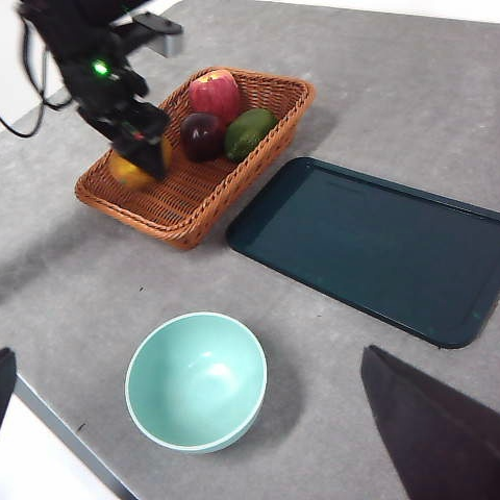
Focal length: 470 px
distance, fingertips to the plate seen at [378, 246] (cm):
40.9
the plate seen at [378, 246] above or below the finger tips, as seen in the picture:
above
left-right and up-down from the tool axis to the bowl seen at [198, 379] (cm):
0.9 to the right / 19.9 down
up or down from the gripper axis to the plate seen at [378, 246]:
down
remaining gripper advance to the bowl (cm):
25.8
